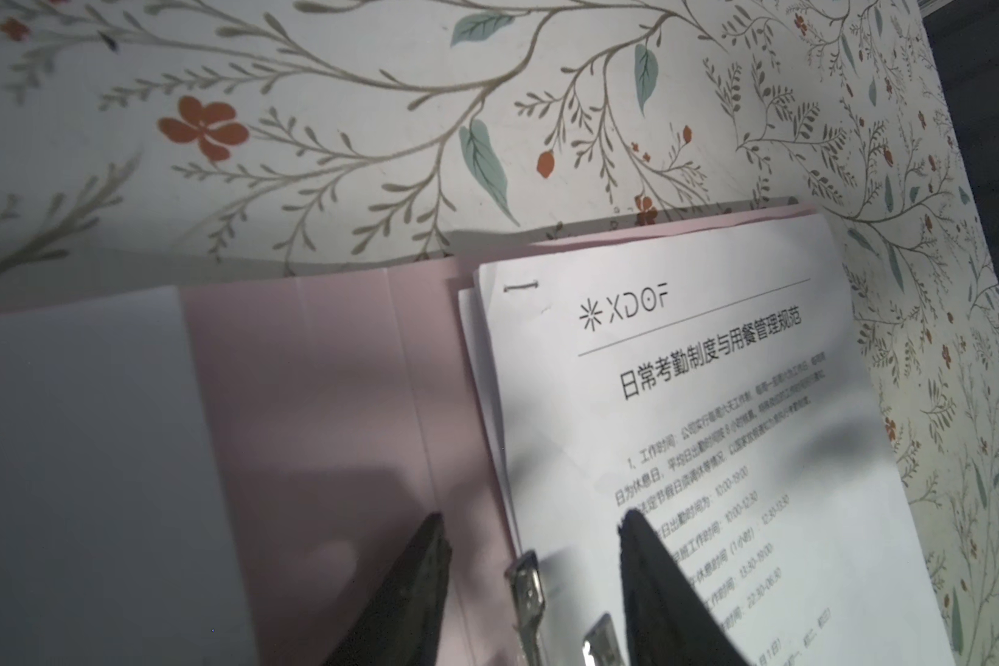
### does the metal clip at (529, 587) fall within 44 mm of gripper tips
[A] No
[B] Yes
[B] Yes

